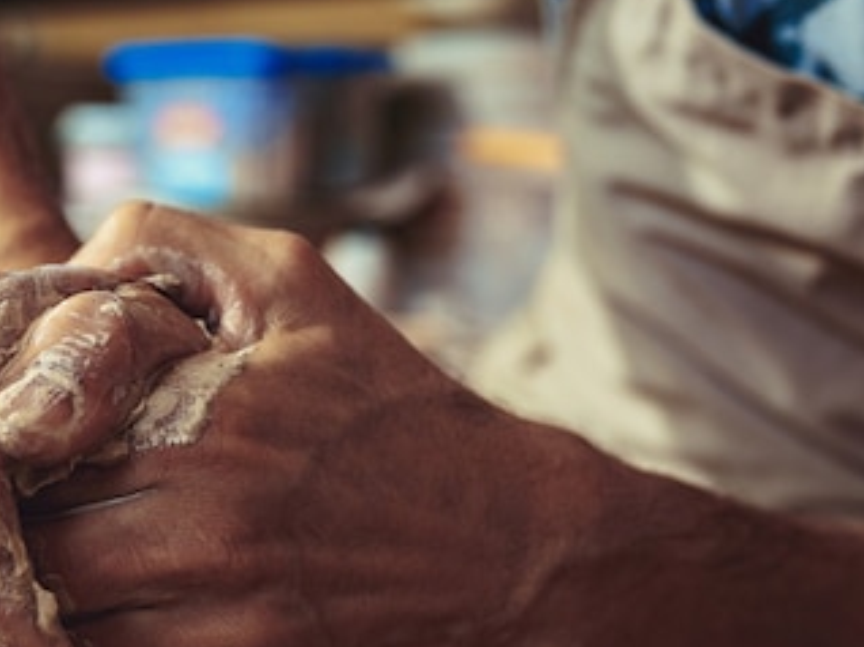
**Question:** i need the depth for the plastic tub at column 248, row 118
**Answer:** 1.38 m

